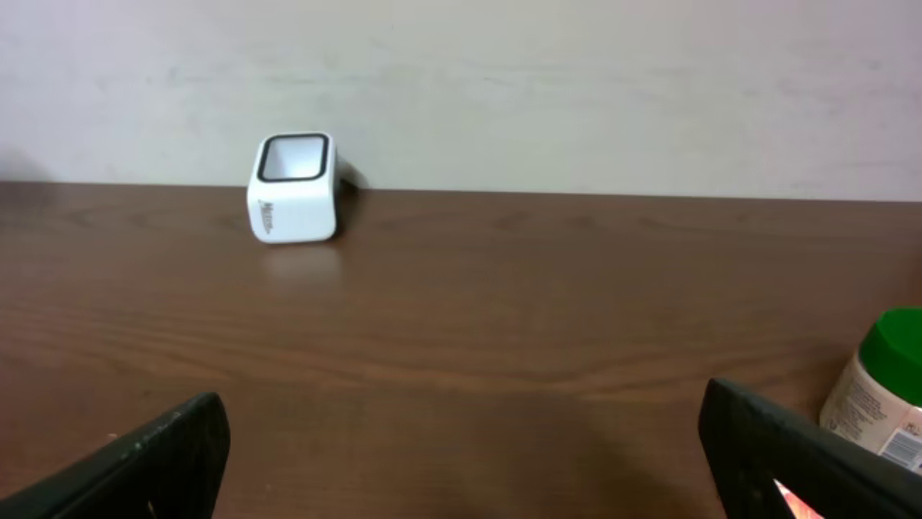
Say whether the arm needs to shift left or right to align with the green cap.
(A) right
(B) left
A
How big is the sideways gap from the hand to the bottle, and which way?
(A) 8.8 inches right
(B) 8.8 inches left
A
